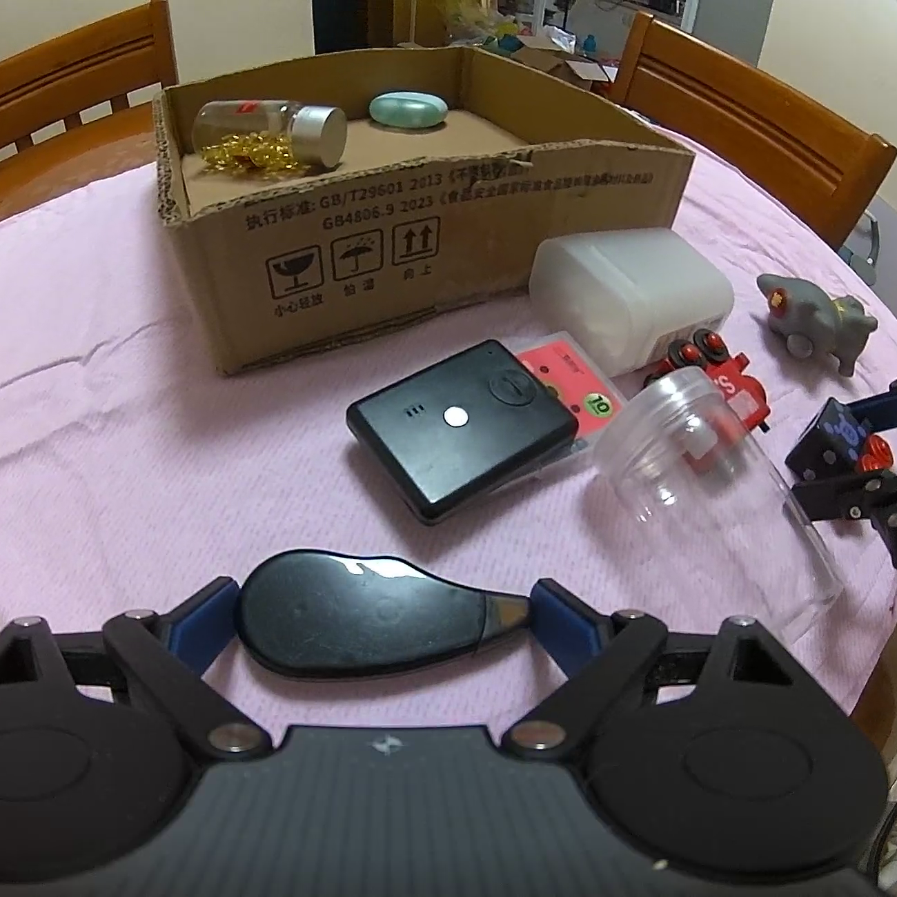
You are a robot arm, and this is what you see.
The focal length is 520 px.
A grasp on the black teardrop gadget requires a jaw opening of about 3.4 cm.
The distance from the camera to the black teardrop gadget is 13.6 cm.
